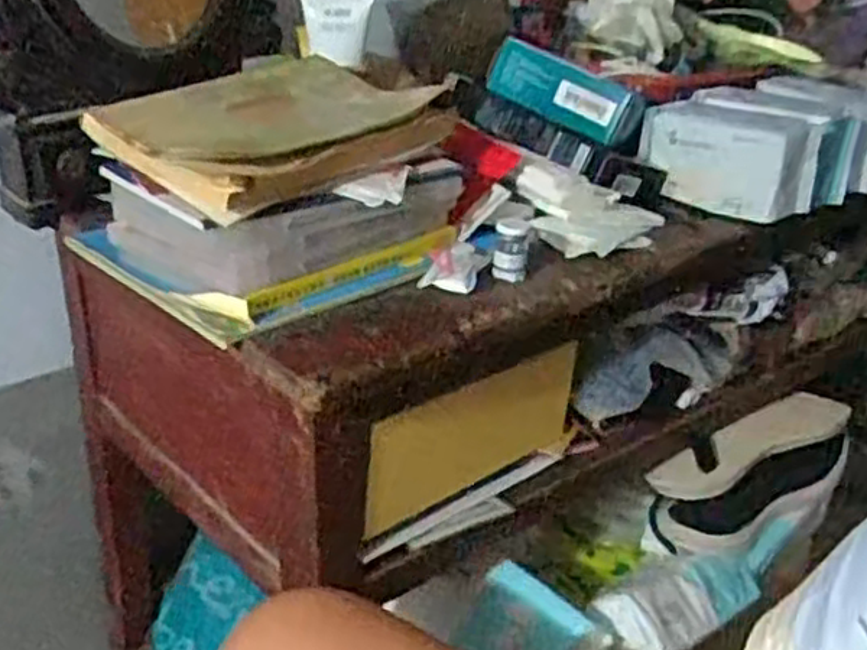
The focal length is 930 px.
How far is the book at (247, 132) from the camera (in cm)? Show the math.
Edge pixels: (129, 167), (455, 80)
Real size parallel to the image plane ≈ 21.4 cm
Apparent size = √((455 − 129)² + (167 − 80)²) = 337 px
Depth = focal length × real size ÷ apparent size = 930 × 21.4 ÷ 337 = 59.1 cm
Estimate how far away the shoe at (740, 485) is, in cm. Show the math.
Edge pixels: (644, 477), (850, 440)
Real size parallel to the image plane ≈ 19.0 cm
Apparent size = √((850 − 644)² + (477 − 440)²) = 209 px
Depth = focal length × real size ÷ apparent size = 930 × 19.0 ÷ 209 = 84.5 cm
